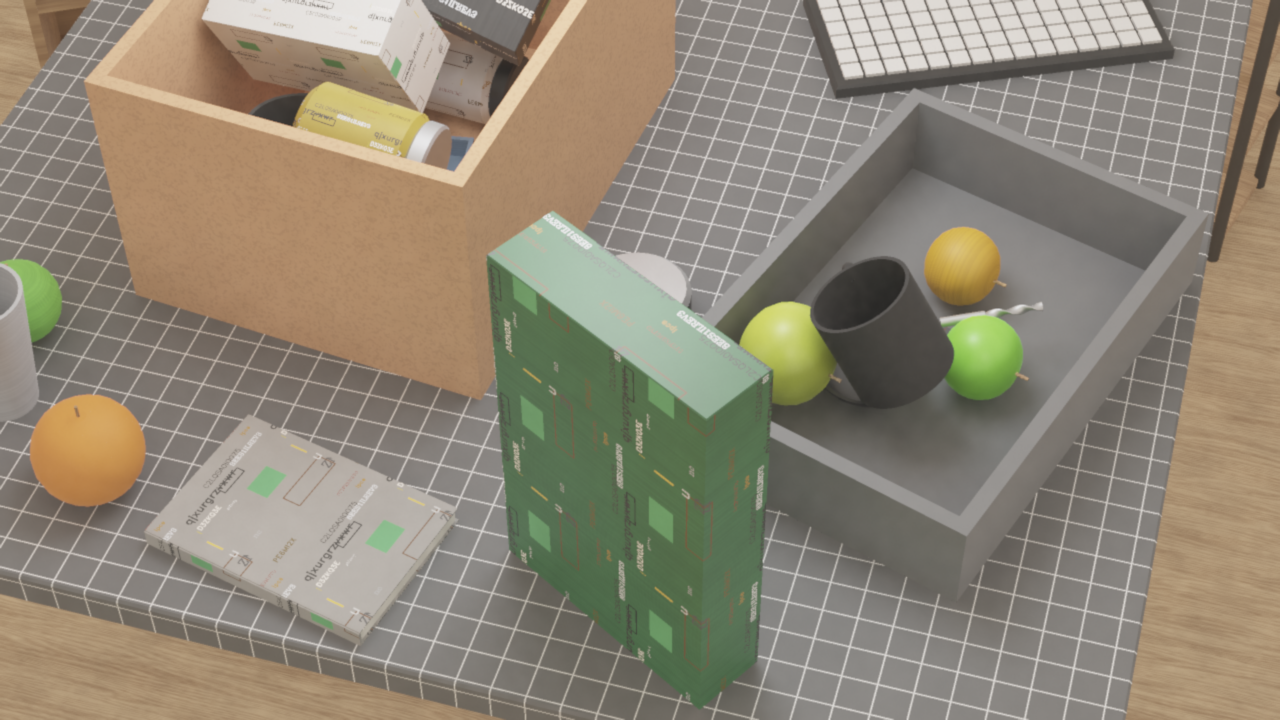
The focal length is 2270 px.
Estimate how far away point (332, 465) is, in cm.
165.4
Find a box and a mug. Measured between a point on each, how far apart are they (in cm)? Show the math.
Box: at (335, 44), depth ≈ 169.1 cm
Mug: at (888, 342), depth ≈ 159.4 cm
Gap in the image plane ≈ 45.9 cm
Depth gap = 169.1 − 159.4 = 9.7 cm
Straight-line distance = √(gap in the image plane² + depth gap²) = √(45.9² + 9.7²) = 46.9 cm
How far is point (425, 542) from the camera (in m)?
1.606
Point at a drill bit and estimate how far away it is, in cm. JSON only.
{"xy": [993, 313], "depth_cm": 170.9}
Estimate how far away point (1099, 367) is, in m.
1.650
